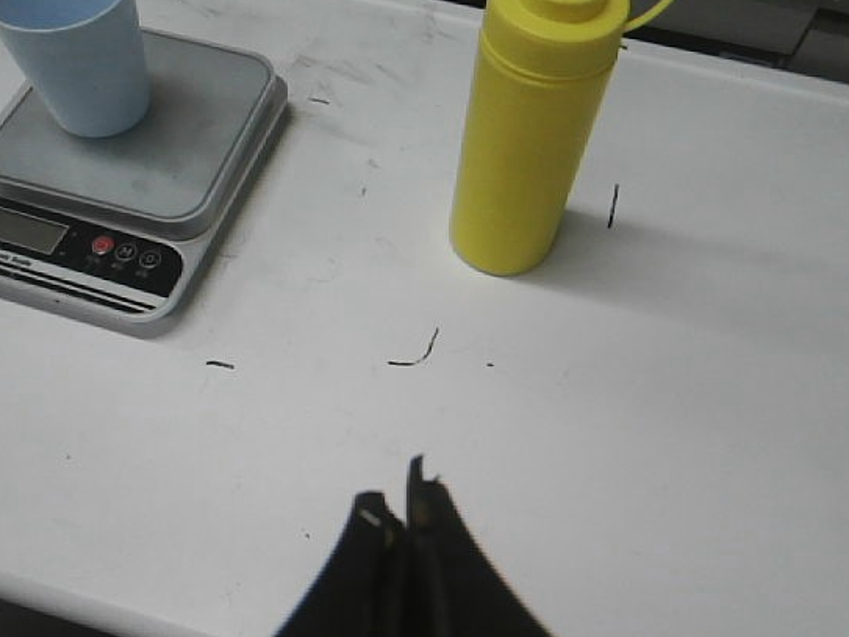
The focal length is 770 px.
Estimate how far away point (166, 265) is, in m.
0.427
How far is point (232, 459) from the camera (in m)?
0.390
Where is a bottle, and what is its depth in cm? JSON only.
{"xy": [548, 46], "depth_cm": 31.8}
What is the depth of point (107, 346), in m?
0.422
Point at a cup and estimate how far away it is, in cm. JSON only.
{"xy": [69, 33], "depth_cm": 37.7}
